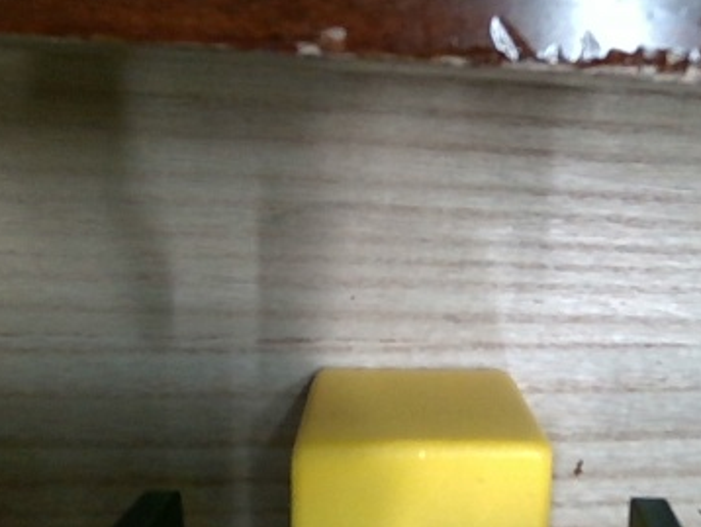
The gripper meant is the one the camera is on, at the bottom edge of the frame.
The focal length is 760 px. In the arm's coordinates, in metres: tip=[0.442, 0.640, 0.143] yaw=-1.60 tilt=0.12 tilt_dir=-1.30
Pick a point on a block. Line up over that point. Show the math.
Block: at (421, 520)
Spot straight below the gripper: (413, 516)
Offset right in the picture ~ 0.001 m
Offset up in the picture ~ 0.009 m
Picture right, in the arm's axes = (cos(yaw), sin(yaw)) = (cos(-1.60), sin(-1.60)) = (-0.029, -1.000)
Picture up, in the arm's axes = (-sin(yaw), cos(yaw)) = (1.000, -0.029)
Move = offset right * picture right + offset up * picture up = 0.001 * (-0.029, -1.000) + 0.009 * (1.000, -0.029) = (0.009, -0.001) m
Goal = tip + move = (0.442, 0.640) + (0.009, -0.001) = (0.451, 0.639) m
Distance to move = sqrt(0.009**2 + (-0.001)**2) = 0.009 m
Lined up to begin with (within 0.02 m)? 0.009 < 0.02, so yes
